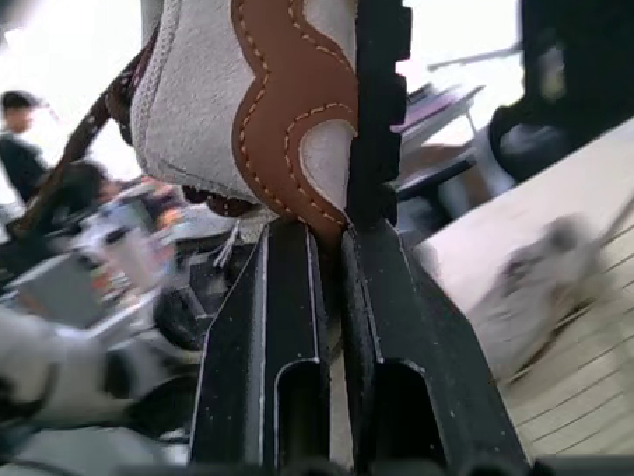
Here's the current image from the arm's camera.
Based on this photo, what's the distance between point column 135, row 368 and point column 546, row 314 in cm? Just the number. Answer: 31.9
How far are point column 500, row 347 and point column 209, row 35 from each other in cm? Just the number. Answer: 39.6
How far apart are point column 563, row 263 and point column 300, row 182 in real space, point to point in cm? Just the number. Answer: 40.9
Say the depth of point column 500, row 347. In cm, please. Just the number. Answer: 43.4
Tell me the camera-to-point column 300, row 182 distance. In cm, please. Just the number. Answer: 9.1
